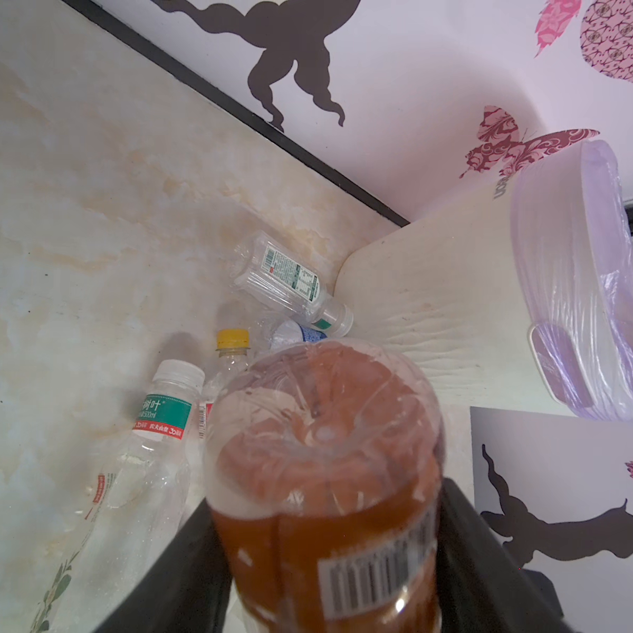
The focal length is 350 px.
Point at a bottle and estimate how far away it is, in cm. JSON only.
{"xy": [265, 271], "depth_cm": 34.8}
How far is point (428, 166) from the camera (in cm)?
58.0
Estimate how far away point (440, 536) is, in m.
0.084
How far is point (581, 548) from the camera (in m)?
0.594
